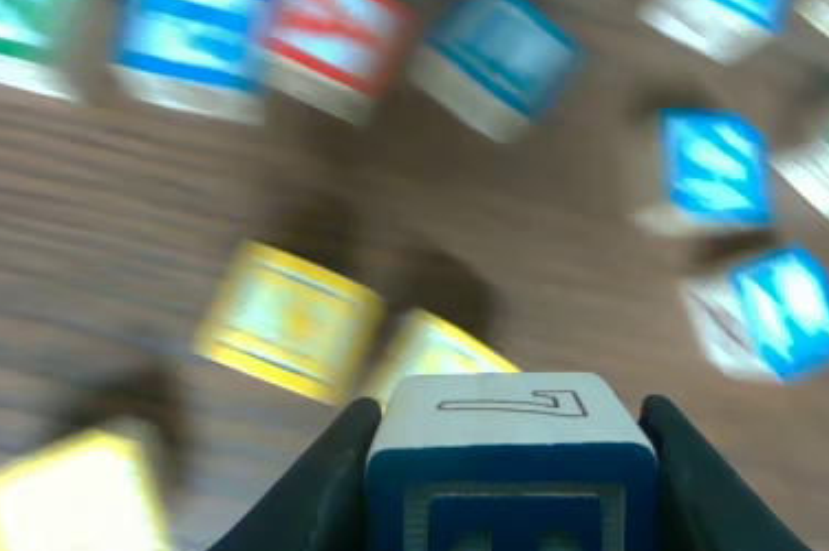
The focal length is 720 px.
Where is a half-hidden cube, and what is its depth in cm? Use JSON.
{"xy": [510, 459], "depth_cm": 7.2}
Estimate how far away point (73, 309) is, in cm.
19.1
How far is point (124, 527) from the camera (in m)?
0.16
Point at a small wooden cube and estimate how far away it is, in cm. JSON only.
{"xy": [717, 1], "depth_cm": 23.3}
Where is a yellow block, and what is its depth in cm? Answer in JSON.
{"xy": [296, 316], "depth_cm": 17.7}
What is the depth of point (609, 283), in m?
0.24
